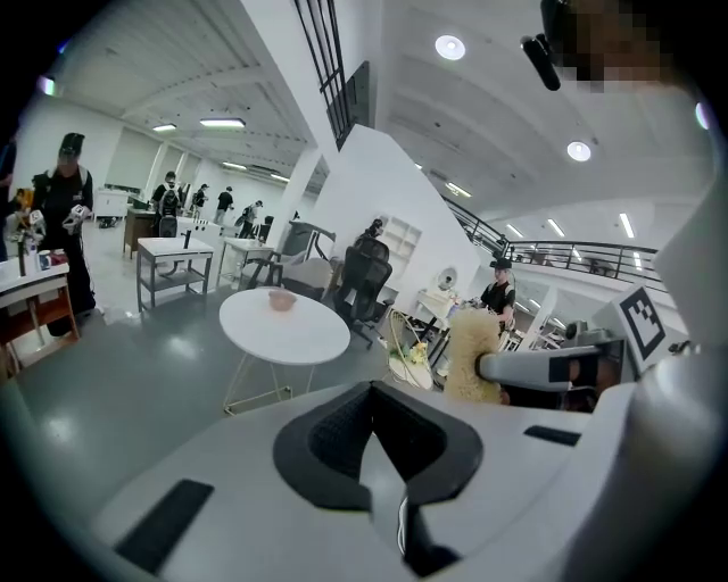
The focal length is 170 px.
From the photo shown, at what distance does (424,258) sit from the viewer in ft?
11.495

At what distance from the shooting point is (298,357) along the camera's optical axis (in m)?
0.457

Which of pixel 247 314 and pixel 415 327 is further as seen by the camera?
pixel 415 327

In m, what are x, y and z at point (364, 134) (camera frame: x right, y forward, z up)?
(-0.039, 2.876, 3.373)

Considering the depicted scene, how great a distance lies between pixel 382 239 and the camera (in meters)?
3.287

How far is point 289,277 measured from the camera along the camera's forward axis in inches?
58.51

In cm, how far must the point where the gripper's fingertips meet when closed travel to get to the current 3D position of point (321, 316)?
67.3

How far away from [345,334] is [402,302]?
10.120ft

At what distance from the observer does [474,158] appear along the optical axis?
13.322 feet

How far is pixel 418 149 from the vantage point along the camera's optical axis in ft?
15.465

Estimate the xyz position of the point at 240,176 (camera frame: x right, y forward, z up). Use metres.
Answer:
(-3.753, 3.867, 3.497)

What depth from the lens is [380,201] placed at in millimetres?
3200

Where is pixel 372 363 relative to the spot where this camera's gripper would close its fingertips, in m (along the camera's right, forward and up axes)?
(0.056, 1.613, -0.676)

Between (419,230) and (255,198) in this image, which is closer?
(419,230)

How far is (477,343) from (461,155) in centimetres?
671.7

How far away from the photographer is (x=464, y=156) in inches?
164.35

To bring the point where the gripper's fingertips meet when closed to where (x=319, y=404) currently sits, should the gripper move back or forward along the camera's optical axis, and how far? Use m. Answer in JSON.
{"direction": "back", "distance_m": 0.031}

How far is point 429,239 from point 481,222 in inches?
122.19

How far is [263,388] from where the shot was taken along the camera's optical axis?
3.021ft

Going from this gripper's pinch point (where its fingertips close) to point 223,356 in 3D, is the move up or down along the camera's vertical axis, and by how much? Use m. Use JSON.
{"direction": "down", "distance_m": 0.391}

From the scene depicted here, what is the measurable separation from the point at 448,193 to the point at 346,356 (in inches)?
256.63

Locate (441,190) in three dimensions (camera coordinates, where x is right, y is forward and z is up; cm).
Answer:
(272.7, 538.7, 374.0)

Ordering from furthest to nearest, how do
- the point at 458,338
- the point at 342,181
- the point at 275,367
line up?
the point at 342,181, the point at 275,367, the point at 458,338

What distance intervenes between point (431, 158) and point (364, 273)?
5.985 m

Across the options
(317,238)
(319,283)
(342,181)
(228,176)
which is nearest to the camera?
(319,283)

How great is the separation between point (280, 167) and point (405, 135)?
13.135 feet
